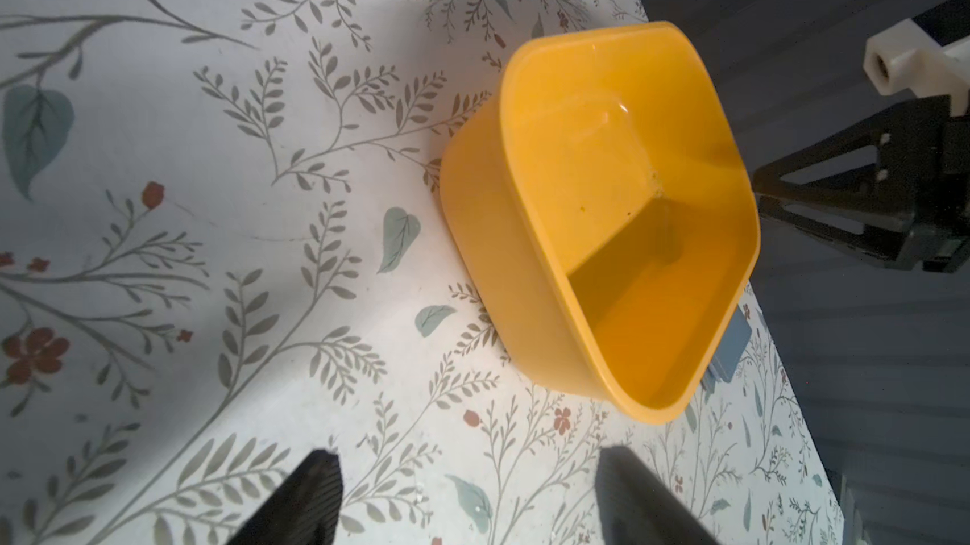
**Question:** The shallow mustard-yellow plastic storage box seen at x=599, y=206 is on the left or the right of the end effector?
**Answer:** right

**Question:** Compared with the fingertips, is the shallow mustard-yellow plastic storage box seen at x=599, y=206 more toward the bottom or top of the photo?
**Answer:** top

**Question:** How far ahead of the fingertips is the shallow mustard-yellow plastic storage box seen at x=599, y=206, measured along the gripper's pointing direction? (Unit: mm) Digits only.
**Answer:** 195

